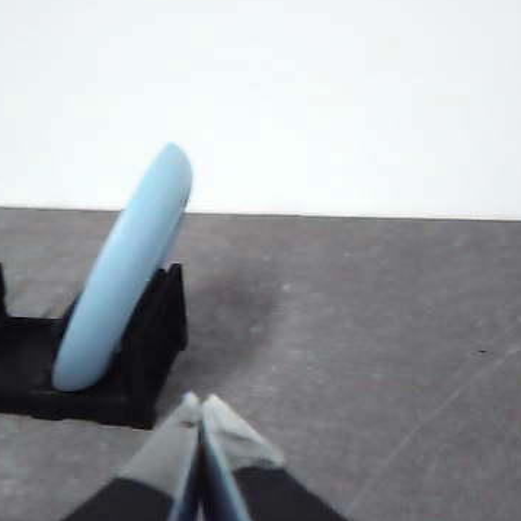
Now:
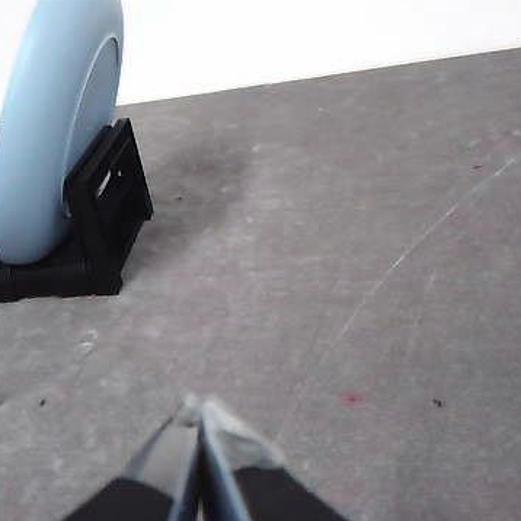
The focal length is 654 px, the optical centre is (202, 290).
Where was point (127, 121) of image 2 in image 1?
[178, 266]
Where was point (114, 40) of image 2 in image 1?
[181, 210]
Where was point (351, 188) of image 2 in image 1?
[368, 351]
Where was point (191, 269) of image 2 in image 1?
hidden
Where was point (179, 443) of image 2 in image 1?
on the gripper
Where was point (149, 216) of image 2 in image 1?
[183, 346]
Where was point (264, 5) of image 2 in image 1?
[306, 148]
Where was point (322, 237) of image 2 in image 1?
[338, 402]
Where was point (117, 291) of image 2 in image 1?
[150, 427]
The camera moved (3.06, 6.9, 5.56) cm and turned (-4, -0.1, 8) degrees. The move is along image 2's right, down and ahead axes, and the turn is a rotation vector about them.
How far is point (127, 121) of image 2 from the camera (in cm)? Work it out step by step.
Match in image 1: (178, 266)
Lens distortion: small
With the camera's turn undone = (178, 266) rotated by (4, 0.1, -8) degrees = (173, 224)
Disparity in y = 224 - 121 = 103 px
Pixels from centre = 224 - 290 = -66 px
Depth = (focal length · move down - pixels from centre · move ahead) / disparity = (654 · 6.9 - (-66) · 5.56) / 103 = (4512.6 - (-366.96)) / 103 = 4879.56 / 103 = 47.4 cm
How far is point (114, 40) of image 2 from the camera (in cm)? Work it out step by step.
Match in image 1: (181, 210)
Lens distortion: small
With the camera's turn undone = (181, 210) rotated by (4, 0.1, -8) degrees = (168, 167)
Disparity in y = 167 - 40 = 127 px
Pixels from centre = 167 - 290 = -123 px
Depth = (focal length · move down - pixels from centre · move ahead) / disparity = (654 · 6.9 - (-123) · 5.56) / 127 = (4512.6 - (-683.88)) / 127 = 5196.48 / 127 = 40.9 cm
